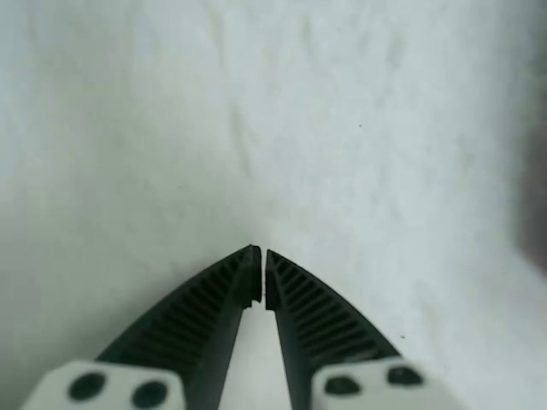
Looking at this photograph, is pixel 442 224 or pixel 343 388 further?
pixel 442 224

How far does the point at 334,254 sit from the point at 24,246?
0.11m

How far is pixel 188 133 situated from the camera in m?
0.14

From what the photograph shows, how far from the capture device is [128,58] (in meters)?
0.14

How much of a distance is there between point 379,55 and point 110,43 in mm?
98

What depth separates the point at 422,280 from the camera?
138mm

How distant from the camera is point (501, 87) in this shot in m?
0.15

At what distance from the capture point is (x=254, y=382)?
130mm

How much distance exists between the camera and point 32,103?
135 millimetres

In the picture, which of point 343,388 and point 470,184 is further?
point 470,184

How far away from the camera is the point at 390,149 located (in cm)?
14.2

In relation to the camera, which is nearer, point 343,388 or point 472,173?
point 343,388

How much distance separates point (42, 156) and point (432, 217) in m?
0.14

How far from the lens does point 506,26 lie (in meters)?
0.15

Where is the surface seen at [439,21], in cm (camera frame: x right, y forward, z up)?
(6.0, 14.8, 7.0)

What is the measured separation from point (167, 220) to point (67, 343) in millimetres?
51

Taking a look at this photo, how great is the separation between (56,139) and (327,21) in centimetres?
10.6

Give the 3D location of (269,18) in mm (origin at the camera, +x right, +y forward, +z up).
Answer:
(-4, 144, 69)

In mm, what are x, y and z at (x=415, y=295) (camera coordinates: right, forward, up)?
(48, 137, -32)

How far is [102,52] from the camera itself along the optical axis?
5.45 inches

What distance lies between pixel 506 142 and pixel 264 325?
11.2 centimetres
